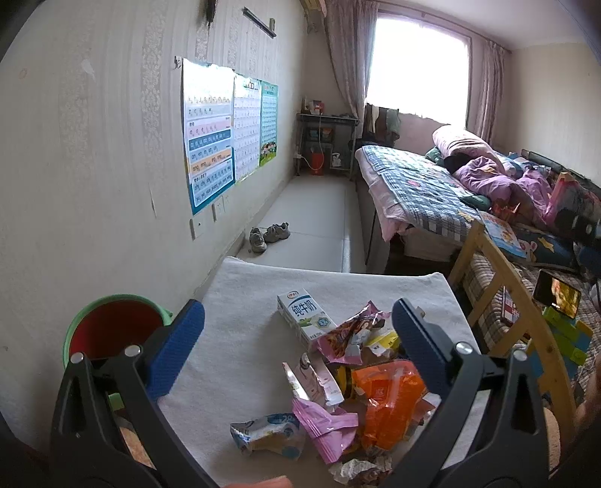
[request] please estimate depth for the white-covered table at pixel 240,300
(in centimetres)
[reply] I'd estimate 41.9 cm.
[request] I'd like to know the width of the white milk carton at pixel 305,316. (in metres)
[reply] Probably around 0.057 m.
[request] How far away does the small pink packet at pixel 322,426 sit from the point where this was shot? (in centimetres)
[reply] Depth: 14.5 cm.
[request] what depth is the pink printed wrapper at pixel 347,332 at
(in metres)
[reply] The pink printed wrapper at pixel 347,332 sits about 0.324 m away.
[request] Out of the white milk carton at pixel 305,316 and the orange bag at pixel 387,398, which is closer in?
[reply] The orange bag is closer.
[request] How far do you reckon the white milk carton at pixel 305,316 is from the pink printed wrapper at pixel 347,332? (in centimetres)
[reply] They're about 7.1 cm apart.
